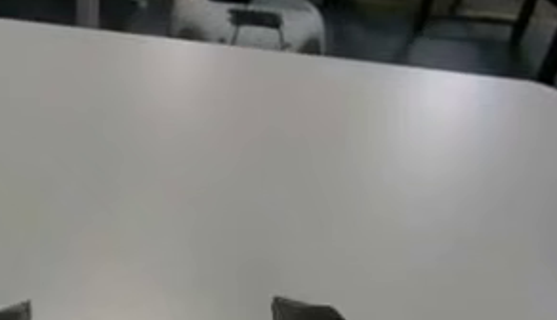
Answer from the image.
From the look of it, the spot at pixel (491,292) is 35.0cm from the camera.
The spot at pixel (395,311) appears at a camera distance of 32.2cm.
Between the spot at pixel (390,101) and the spot at pixel (44,88), the one lying at greater depth is the spot at pixel (390,101).
Between the spot at pixel (61,246) and the spot at pixel (0,98), the greater distance from the camera belongs to the spot at pixel (0,98).
